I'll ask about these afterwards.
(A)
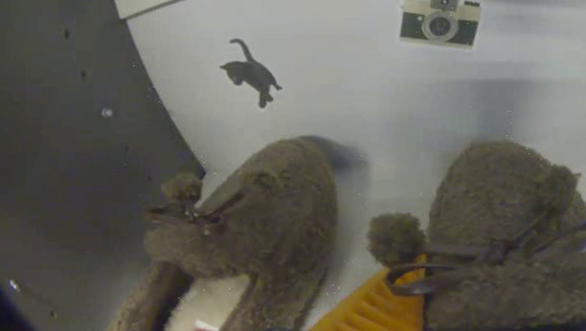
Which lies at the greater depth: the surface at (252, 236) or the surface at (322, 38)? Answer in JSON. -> {"estimate": "surface at (322, 38)"}
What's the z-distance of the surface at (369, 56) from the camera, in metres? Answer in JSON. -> {"estimate_m": 0.186}
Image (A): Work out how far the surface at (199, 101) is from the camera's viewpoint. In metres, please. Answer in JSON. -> {"estimate_m": 0.247}
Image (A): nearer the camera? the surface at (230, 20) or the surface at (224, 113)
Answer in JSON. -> {"estimate": "surface at (230, 20)"}
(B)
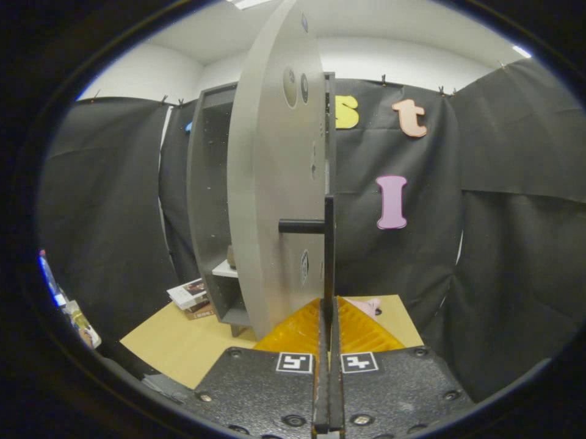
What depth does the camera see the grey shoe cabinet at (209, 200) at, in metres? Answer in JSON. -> {"estimate_m": 0.578}
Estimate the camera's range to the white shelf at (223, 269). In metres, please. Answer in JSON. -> {"estimate_m": 0.579}
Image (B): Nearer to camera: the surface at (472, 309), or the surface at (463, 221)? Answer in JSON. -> {"estimate": "surface at (472, 309)"}
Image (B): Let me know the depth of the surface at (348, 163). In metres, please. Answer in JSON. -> {"estimate_m": 0.958}
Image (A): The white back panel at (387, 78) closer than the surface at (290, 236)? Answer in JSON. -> {"estimate": false}
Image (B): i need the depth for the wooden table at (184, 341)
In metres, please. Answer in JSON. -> {"estimate_m": 0.548}
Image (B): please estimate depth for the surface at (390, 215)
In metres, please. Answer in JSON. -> {"estimate_m": 0.939}
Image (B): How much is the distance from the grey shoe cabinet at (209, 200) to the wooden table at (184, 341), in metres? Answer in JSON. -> {"estimate_m": 0.624}
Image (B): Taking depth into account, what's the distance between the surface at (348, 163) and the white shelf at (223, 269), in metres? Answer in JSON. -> {"estimate_m": 0.798}
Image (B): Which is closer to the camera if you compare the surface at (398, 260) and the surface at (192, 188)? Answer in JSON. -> {"estimate": "surface at (192, 188)"}
